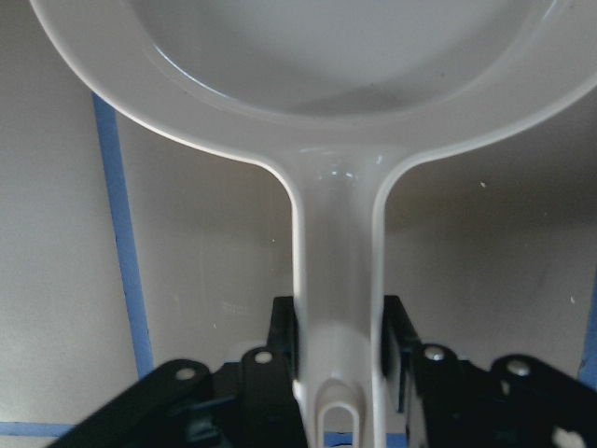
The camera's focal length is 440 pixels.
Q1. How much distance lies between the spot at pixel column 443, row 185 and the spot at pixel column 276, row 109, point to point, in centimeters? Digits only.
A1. 8.4

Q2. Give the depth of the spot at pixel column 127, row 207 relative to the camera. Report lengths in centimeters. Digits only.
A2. 21.4

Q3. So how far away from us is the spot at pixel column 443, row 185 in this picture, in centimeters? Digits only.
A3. 20.3

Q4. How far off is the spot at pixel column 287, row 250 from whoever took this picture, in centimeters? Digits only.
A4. 21.5

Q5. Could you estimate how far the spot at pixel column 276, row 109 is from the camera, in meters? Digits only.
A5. 0.191

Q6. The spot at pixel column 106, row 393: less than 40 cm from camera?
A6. Yes.

